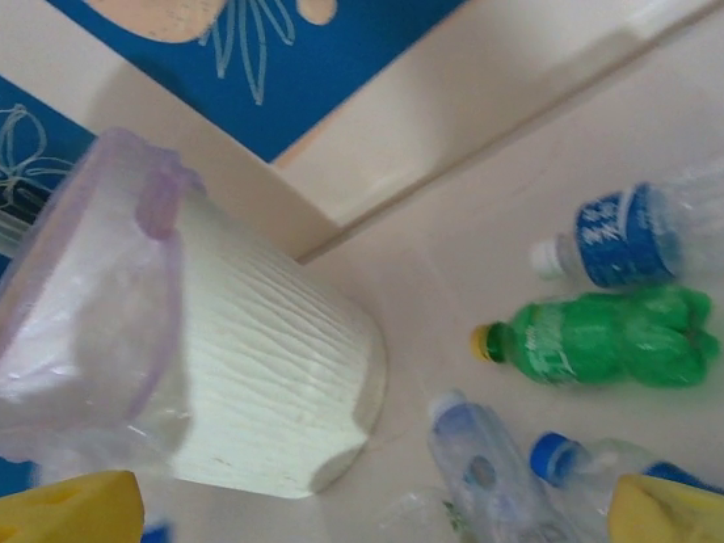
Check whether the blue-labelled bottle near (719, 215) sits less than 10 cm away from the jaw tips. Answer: nope
